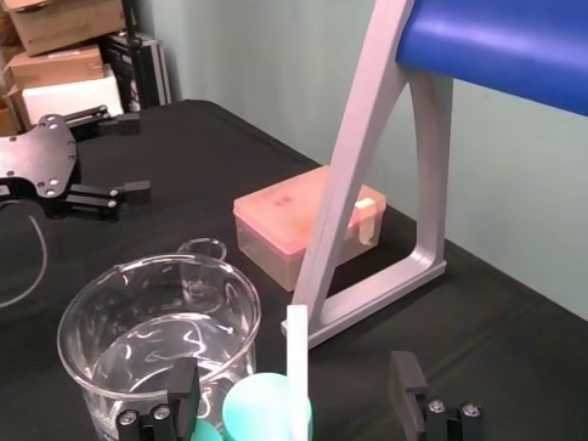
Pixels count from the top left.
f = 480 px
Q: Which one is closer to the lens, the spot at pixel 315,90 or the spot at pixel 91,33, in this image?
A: The spot at pixel 315,90
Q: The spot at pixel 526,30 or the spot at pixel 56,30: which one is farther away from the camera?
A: The spot at pixel 56,30
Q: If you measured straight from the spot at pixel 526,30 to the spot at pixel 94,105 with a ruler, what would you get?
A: Roughly 5.3ft
